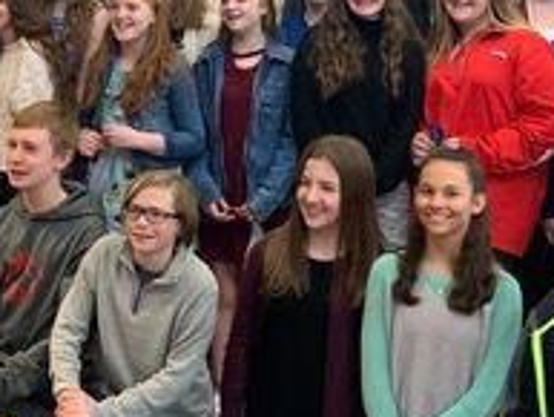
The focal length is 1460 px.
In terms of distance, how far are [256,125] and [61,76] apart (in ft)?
1.93

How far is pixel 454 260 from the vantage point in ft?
10.7

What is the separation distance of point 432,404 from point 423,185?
1.55 feet

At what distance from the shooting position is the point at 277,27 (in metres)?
4.13

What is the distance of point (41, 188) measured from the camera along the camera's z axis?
349 centimetres

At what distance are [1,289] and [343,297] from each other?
2.73 feet

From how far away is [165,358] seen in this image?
335cm

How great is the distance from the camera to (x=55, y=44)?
414 cm

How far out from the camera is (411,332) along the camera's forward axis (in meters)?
3.22

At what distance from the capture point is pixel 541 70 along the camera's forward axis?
12.2 ft

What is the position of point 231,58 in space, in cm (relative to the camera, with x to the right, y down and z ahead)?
(-13, -41, 405)

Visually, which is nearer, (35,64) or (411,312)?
(411,312)

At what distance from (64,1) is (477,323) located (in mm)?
1788

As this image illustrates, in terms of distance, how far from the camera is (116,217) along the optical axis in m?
4.01

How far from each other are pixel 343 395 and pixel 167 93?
107 cm

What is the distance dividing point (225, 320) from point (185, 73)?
71 cm

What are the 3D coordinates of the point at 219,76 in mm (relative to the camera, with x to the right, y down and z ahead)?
(-160, -365, 4043)

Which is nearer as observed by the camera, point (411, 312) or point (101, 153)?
point (411, 312)

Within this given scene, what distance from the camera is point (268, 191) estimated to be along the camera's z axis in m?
3.95

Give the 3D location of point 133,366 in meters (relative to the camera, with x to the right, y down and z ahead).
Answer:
(-0.33, 0.36, 3.36)
